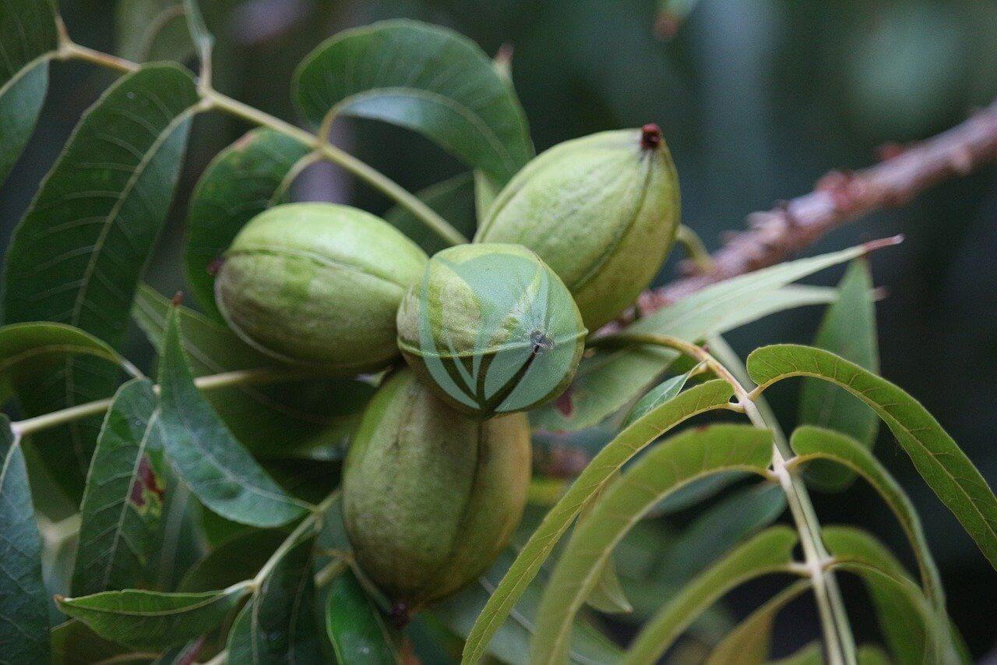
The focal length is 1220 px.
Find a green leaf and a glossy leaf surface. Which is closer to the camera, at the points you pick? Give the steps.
Green leaf: at (686, 324), depth ≈ 21.9 cm
Glossy leaf surface: at (579, 496), depth ≈ 17.8 cm
Compare the depths: 17.8 < 21.9
Closer to the camera: glossy leaf surface
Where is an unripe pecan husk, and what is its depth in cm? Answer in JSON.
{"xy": [431, 491], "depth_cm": 19.9}
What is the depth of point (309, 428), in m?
0.241
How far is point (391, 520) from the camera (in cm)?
20.0
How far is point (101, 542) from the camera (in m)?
0.204
